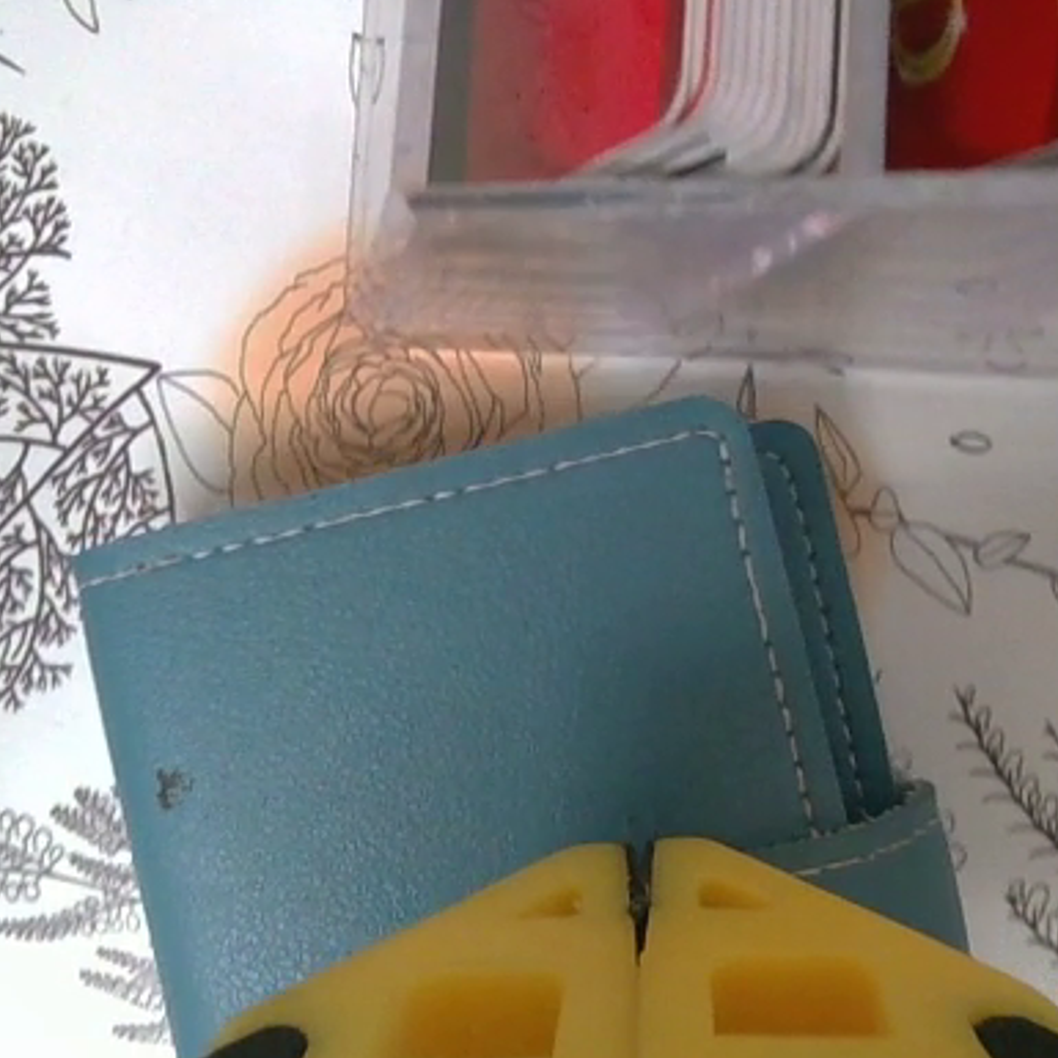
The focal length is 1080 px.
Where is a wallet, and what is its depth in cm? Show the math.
Position in the image: (391, 688)
Edge pixels: (128, 824), (867, 663)
Span in pixels = √((867 − 128)² + (824 − 663)²) = 756 px
Real span ≈ 7.4 cm
Depth = focal length × real span ÷ span in pixels = 1080 × 7.4 ÷ 756 = 10.6 cm
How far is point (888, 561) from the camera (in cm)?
12.1
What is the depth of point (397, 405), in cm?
12.5
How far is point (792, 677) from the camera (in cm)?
10.0
